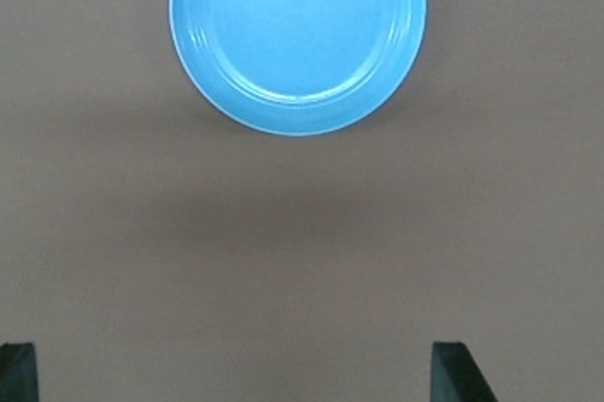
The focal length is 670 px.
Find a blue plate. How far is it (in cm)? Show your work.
Pixel: (299, 7)
Opposite edges: (168, 7), (427, 7)
Size in pixels = 427 - 168 = 259 px
Actual size ≈ 20.0 cm
Depth = focal length × actual size / size in pixels = 670 × 20.0 / 259 = 51.7 cm
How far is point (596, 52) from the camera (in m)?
0.55
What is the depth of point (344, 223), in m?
0.57
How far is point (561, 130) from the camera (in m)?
0.56
